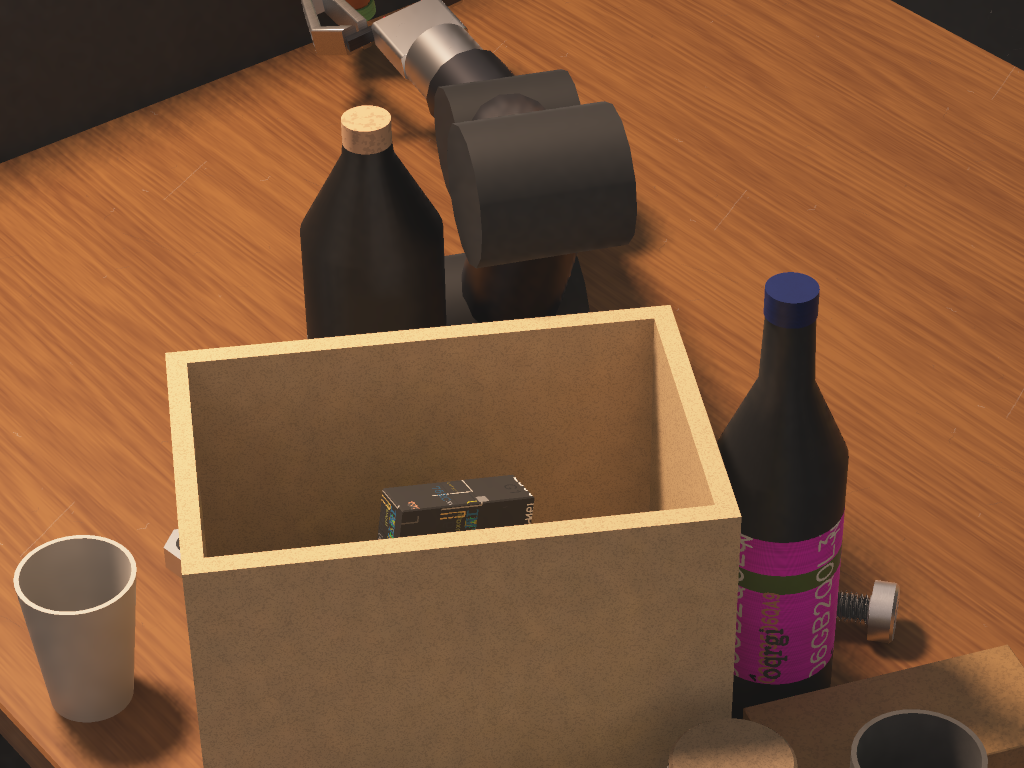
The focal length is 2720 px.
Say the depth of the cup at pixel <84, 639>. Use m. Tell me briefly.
The depth is 1.60 metres.
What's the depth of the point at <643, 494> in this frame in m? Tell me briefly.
Maybe 1.69 metres.
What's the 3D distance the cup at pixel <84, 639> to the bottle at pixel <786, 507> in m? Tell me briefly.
Best guess: 0.42 metres.
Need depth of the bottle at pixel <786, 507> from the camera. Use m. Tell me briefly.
Around 1.53 metres.
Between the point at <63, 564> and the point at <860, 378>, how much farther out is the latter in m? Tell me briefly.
0.27 metres more distance.
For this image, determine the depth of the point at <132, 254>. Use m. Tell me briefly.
Somewhere near 2.06 metres.
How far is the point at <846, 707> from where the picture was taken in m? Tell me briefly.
I'd estimate 1.60 metres.
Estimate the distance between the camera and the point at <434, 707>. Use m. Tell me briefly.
About 1.51 metres from the camera.
